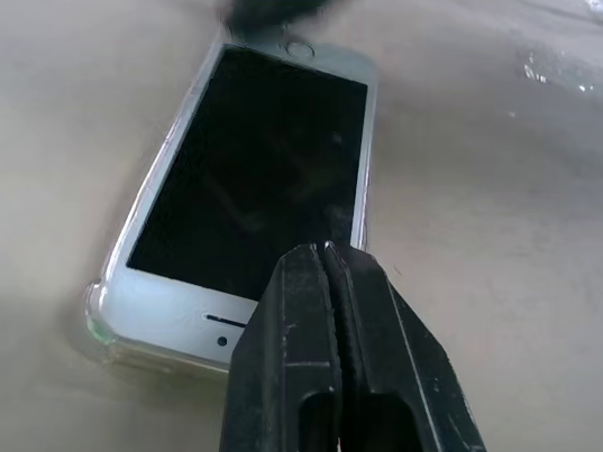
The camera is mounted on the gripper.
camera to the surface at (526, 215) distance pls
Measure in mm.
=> around 151 millimetres
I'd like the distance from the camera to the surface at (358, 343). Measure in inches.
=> around 2.4 inches
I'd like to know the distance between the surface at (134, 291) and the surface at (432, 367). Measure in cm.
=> around 6.3 centimetres
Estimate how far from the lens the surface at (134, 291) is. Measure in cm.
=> around 9.3 centimetres
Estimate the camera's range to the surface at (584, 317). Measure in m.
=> around 0.130 metres
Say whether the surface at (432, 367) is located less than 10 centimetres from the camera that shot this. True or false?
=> true
